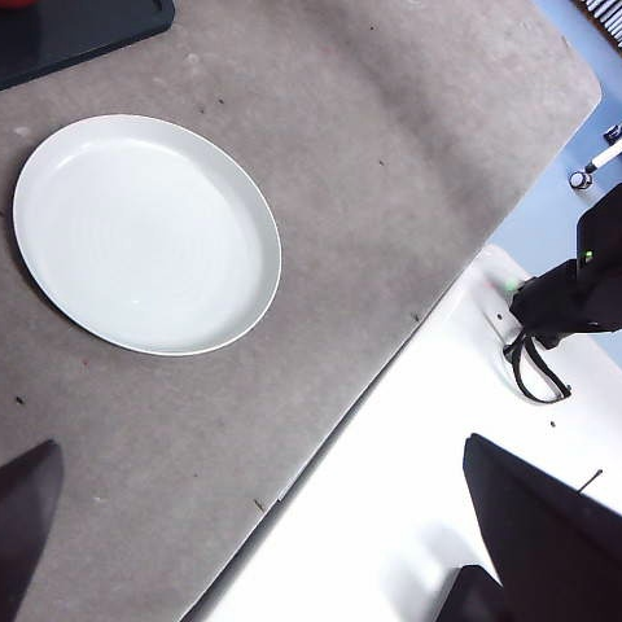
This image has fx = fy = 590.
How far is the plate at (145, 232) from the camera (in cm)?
39.6
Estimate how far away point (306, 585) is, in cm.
37.4
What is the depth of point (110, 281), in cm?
39.1
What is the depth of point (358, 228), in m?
0.522
